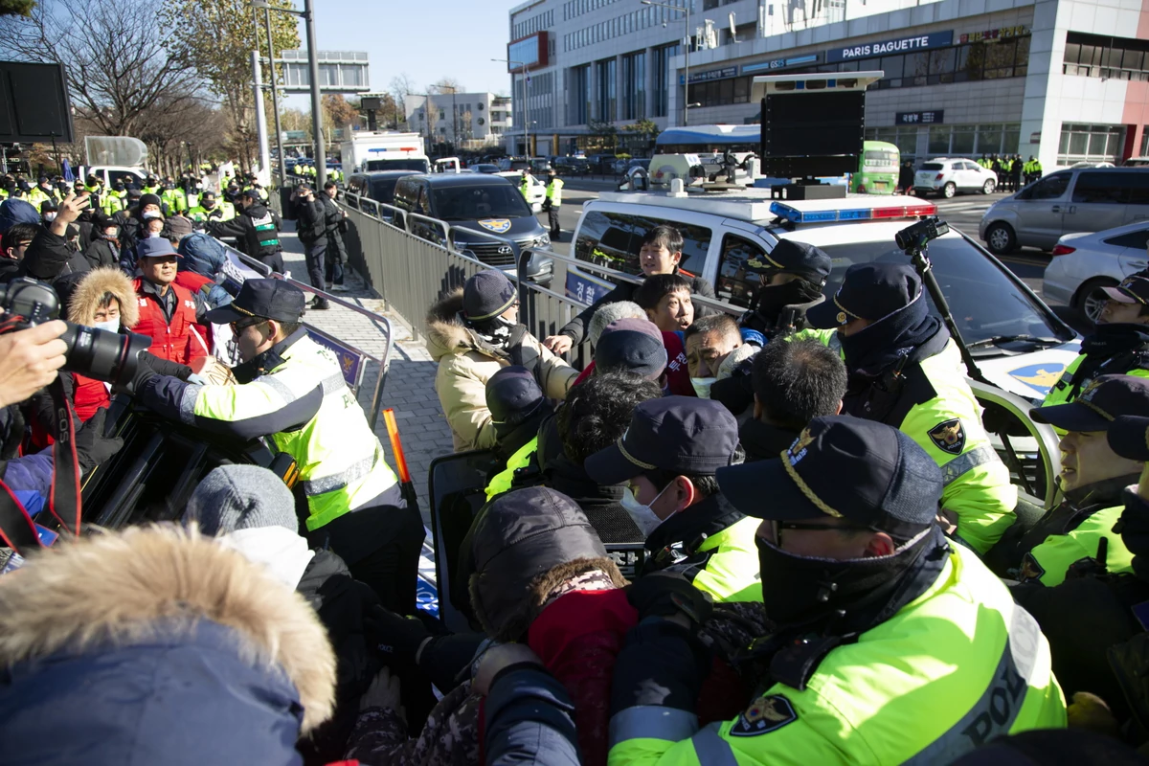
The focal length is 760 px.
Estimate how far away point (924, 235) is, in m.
4.043
